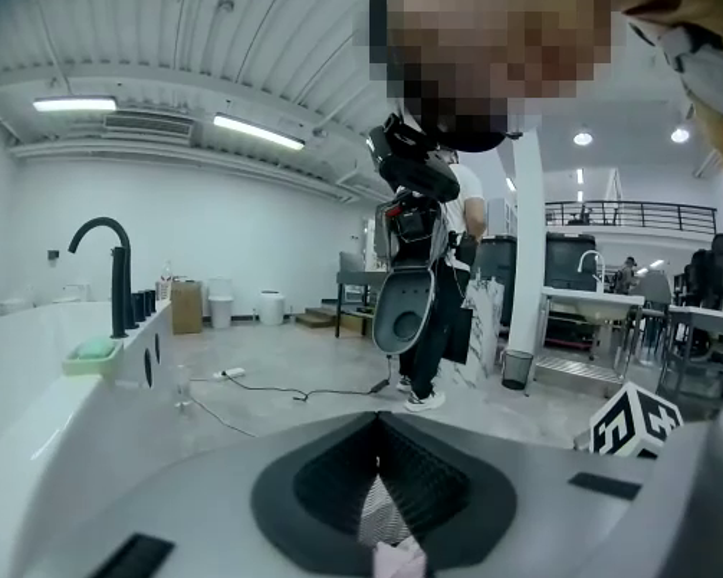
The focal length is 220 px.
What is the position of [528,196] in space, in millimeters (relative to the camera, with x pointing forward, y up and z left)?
(1507, 829, -1407)

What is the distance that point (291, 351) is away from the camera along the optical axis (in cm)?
209.3

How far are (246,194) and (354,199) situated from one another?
2.054m

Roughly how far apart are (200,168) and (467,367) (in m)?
4.393

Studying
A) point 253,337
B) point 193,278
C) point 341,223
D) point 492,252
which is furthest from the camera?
point 341,223

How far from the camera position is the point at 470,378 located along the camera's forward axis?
1.413 m

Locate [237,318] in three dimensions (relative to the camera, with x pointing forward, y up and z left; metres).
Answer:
(3.359, -0.465, 2.078)

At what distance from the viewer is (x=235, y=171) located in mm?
3123

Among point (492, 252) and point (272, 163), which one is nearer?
point (492, 252)

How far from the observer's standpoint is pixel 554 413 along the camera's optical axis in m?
0.950

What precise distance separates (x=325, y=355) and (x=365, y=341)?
768mm

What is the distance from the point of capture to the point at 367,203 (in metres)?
4.990

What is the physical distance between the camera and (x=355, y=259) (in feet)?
15.287

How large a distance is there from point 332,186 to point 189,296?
3.003m

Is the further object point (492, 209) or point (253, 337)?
point (492, 209)

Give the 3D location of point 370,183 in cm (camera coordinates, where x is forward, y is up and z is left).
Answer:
(397.4, 203.2, -15.1)

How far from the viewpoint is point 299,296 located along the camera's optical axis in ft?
13.370

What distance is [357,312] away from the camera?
2674mm

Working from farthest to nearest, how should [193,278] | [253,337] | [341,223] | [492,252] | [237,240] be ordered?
[341,223]
[237,240]
[193,278]
[253,337]
[492,252]

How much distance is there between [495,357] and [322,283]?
11.233 ft

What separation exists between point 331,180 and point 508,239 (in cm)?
351.9

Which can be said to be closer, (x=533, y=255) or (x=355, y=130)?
(x=533, y=255)

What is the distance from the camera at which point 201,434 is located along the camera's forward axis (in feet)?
2.439
